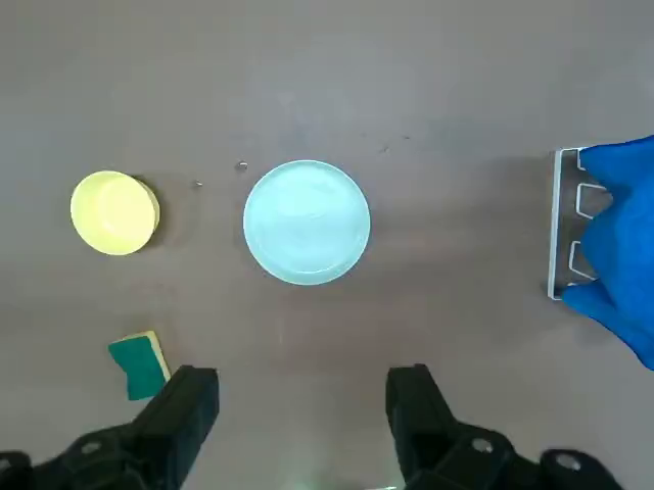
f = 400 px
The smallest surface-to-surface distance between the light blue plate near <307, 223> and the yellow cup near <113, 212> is 0.117m.
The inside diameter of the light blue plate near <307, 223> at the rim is 0.172m.
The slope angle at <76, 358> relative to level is 0°.
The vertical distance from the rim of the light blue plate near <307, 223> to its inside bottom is 0.013m.
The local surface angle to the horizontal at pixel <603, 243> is 87°.
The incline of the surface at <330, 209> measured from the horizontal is 0°.
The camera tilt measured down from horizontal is 78°.
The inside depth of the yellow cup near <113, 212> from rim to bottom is 0.037m.
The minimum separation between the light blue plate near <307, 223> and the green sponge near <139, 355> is 0.204m.
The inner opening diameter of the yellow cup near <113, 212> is 0.110m.
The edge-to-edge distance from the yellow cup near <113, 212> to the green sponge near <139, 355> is 0.130m.
